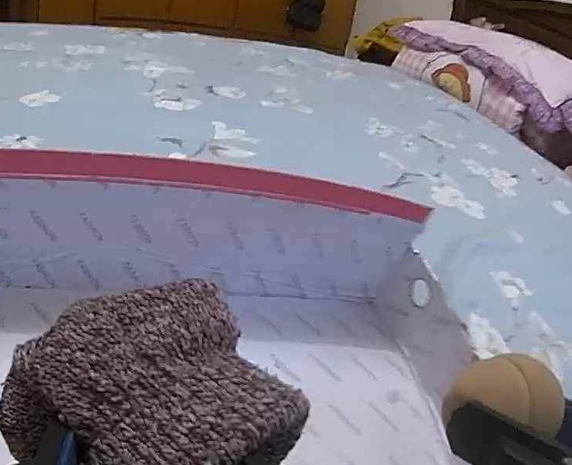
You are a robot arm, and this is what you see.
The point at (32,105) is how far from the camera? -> Roughly 506 mm from the viewpoint.
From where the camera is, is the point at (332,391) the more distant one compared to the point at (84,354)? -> yes
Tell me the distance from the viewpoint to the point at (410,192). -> Somewhere near 592 mm.
